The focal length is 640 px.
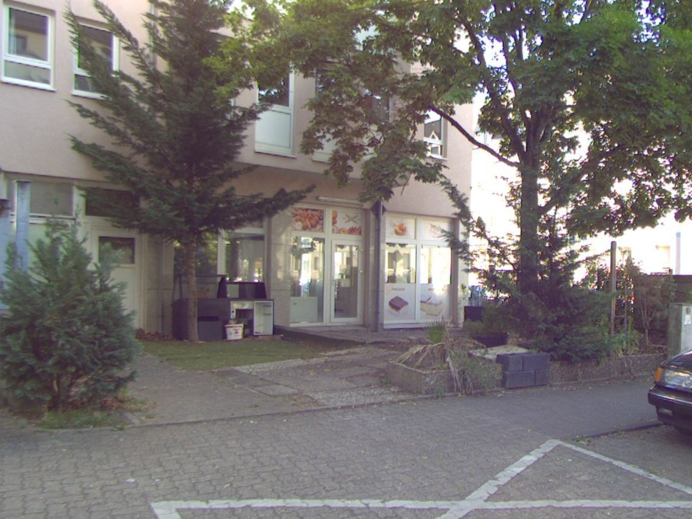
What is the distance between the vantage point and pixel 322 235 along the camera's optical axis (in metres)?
16.4

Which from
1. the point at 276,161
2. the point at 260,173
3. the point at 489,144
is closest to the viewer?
the point at 489,144

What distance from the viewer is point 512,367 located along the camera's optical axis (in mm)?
7985

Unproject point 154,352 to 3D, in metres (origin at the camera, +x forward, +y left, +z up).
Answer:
(11.27, 3.20, -1.52)

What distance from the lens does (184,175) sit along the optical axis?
481 inches

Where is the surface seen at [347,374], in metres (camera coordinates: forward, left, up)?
(8.63, -0.03, -1.49)

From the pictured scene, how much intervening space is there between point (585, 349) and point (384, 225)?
30.5 ft

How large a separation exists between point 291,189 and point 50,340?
7.52 m

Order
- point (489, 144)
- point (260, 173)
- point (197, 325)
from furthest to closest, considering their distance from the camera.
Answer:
point (260, 173) → point (197, 325) → point (489, 144)

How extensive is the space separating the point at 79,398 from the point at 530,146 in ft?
28.4

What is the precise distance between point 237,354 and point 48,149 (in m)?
5.66

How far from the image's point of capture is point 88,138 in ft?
44.1

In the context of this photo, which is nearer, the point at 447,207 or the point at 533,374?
the point at 533,374

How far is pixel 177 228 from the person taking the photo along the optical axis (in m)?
11.6

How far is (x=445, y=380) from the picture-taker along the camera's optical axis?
7.62 meters

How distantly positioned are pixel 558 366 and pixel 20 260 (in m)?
6.52

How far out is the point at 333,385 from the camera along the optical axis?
8.03 metres

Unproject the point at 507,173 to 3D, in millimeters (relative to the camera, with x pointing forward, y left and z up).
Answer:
(9160, -2358, 1217)

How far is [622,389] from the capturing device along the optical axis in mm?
8019

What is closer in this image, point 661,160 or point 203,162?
point 203,162

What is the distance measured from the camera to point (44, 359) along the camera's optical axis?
6249 millimetres

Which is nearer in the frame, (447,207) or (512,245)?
(512,245)

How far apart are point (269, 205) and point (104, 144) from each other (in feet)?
12.1
